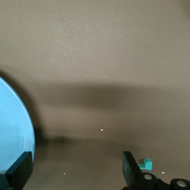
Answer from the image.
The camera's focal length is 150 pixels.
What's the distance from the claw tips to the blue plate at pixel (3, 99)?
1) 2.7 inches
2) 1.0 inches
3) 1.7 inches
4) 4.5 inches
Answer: 4) 4.5 inches
